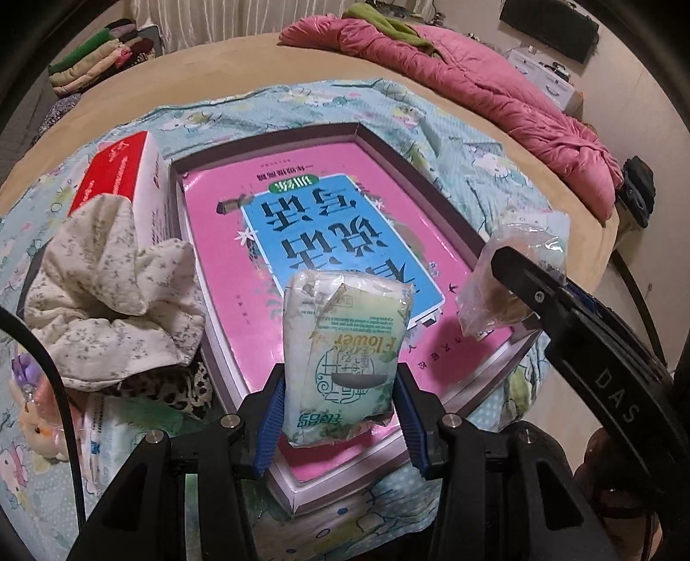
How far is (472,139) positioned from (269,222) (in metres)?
0.38

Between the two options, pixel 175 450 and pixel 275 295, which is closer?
pixel 175 450

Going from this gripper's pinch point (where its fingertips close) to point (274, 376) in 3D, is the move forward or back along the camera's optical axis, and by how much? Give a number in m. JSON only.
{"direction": "back", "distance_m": 0.026}

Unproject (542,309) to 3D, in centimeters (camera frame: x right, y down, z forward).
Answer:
(8.5, 0.3, 9.0)

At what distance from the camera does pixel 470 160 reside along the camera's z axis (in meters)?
0.32

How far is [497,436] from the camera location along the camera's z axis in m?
0.07

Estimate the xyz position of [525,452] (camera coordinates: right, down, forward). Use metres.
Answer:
(0.054, 0.044, 0.054)

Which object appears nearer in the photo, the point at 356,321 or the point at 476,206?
the point at 356,321

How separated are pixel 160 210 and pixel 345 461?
0.21 m

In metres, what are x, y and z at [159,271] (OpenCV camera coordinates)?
(-0.077, -0.013, 0.092)

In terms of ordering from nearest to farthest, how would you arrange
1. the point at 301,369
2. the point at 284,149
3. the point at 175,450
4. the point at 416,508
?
1. the point at 175,450
2. the point at 301,369
3. the point at 416,508
4. the point at 284,149

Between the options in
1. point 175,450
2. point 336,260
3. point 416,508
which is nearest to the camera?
point 175,450

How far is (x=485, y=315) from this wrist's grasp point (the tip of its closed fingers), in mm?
85

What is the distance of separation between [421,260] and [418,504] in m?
0.19

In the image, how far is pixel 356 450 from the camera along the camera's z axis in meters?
0.14

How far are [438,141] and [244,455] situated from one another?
39.9cm

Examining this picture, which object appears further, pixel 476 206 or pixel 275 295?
pixel 476 206

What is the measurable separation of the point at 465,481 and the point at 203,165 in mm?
301

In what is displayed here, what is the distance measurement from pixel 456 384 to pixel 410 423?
0.346ft

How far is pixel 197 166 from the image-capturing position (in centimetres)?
21.3

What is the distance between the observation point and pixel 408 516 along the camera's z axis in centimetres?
12.9

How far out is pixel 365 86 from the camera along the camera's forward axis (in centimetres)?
42.7

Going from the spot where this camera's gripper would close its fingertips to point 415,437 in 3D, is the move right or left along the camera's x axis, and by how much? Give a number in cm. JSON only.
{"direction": "right", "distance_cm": 2.4}

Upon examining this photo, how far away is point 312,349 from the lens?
98mm

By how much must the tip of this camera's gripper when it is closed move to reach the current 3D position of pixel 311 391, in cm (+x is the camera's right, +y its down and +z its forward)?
(-1.2, 0.0, -3.3)

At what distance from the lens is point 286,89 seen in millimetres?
372

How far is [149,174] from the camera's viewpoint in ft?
0.47
